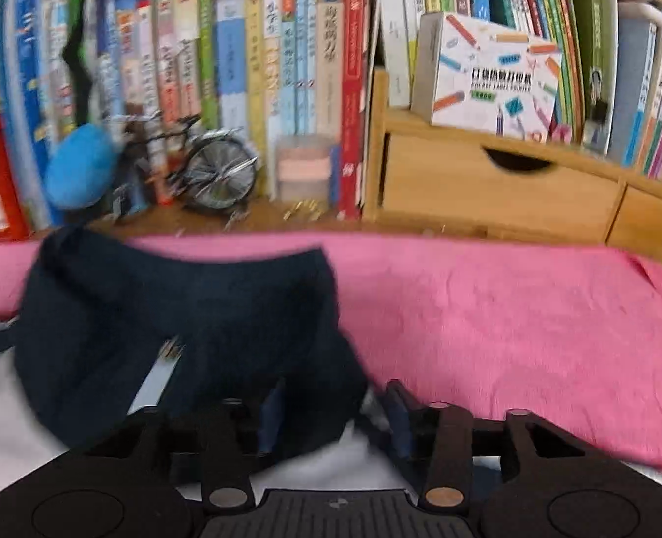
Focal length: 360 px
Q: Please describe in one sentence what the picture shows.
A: A white garment with a dark navy collar lies on a pink cloth in front of rows of books and small ornaments, with a black gripper at the lower edge.
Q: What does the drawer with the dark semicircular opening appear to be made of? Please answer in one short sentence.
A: It appears to be made of wood.
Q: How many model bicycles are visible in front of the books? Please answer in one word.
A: One
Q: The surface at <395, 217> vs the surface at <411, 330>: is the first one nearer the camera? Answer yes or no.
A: no
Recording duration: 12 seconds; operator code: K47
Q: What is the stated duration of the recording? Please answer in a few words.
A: 12 seconds
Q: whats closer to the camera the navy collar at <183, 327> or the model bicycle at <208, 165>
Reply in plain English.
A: Of the two, the navy collar at <183, 327> and the model bicycle at <208, 165>, the one nearest the camera is the navy collar.
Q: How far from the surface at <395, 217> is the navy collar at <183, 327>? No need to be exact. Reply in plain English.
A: The vector from the navy collar at <183, 327> to the surface at <395, 217> has a length of 8 in.
